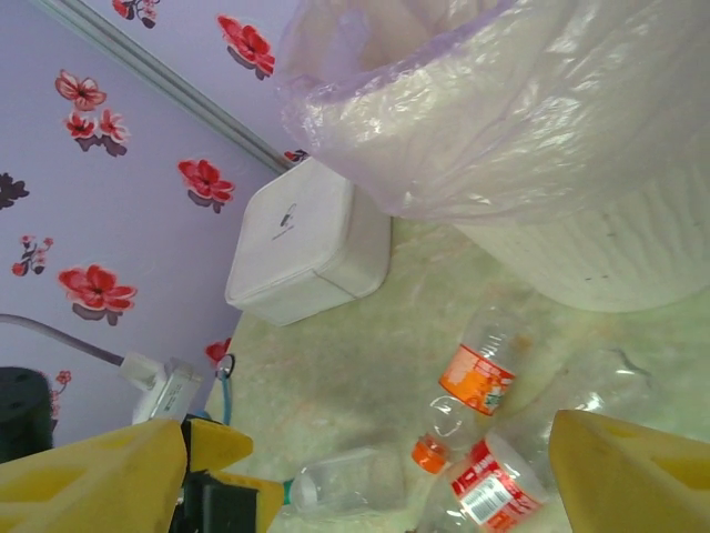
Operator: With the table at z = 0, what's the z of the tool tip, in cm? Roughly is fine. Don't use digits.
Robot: thirty-one centimetres
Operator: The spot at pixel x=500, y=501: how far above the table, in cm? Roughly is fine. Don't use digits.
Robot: six centimetres
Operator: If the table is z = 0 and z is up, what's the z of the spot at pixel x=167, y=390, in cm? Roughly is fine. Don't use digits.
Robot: twenty-five centimetres
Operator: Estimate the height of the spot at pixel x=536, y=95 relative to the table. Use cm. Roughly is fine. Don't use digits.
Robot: twenty-seven centimetres
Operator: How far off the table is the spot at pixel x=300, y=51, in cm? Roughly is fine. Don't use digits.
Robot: twenty-nine centimetres
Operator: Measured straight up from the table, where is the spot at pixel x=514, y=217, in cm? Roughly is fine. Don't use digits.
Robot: twenty-two centimetres
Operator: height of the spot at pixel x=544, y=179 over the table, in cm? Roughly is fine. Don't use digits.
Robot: twenty-four centimetres
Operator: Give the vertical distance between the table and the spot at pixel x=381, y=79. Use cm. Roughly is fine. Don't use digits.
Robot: thirty centimetres
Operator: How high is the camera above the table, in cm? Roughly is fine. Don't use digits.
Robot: thirty-eight centimetres
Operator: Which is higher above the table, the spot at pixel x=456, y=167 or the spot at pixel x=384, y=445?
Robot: the spot at pixel x=456, y=167
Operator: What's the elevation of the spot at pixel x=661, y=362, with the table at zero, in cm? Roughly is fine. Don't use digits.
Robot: zero centimetres
